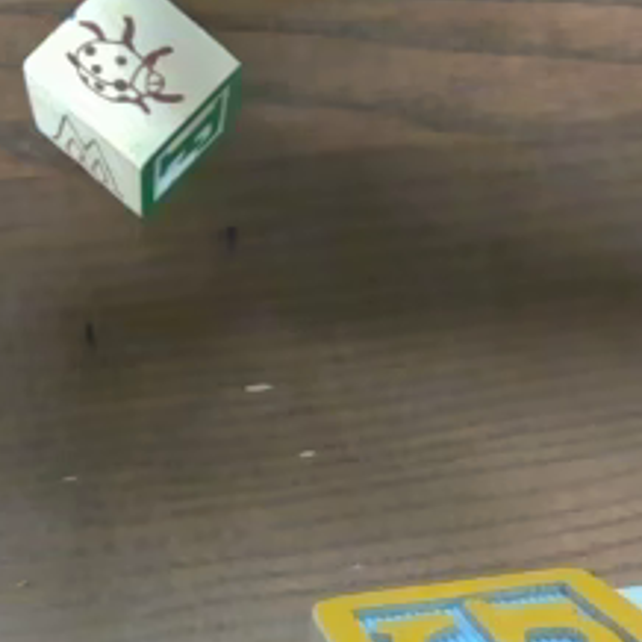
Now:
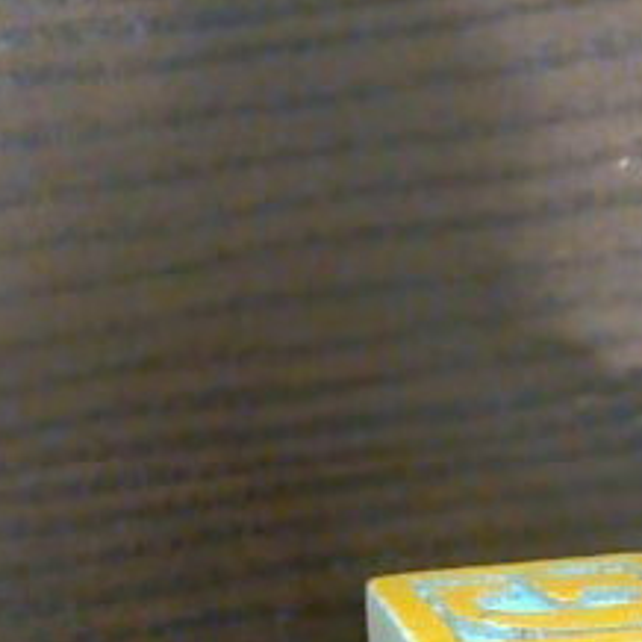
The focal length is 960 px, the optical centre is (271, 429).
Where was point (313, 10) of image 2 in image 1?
[213, 494]
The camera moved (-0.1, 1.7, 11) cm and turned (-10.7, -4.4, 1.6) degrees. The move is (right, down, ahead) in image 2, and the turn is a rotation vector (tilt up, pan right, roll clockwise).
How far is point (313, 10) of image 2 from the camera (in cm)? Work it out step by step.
Match in image 1: (213, 494)
Lens distortion: small
Corrected for the turn = (213, 494) rotated by (10.7, 4.4, -1.6) degrees = (286, 315)
Parallax in y = 315 - 10 = 305 px
Pixels from centre = 315 - 429 = -114 px
Depth = (focal length × move down - pixels from centre × move ahead) / parallax = (960 × 1.7 - (-114) × 11) / 305 = (1632 - (-1254)) / 305 = 2886 / 305 = 9.5 cm
